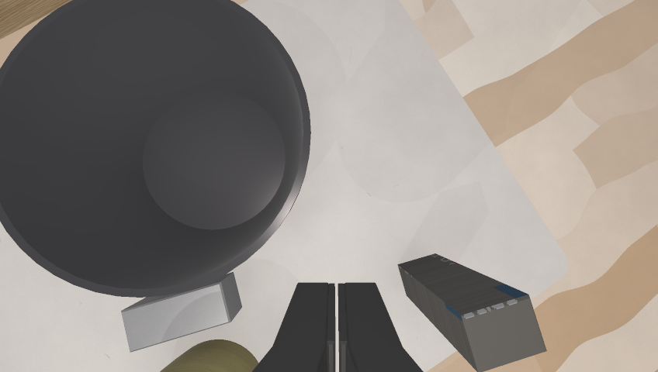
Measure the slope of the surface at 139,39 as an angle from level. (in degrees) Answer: 77°.
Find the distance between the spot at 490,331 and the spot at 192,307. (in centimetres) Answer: 13.6 centimeters.
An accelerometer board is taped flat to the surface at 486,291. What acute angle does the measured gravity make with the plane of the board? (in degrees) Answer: 0°.
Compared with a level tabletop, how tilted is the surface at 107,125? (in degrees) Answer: 71°.
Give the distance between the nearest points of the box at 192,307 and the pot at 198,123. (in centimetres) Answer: 1.7 centimeters.
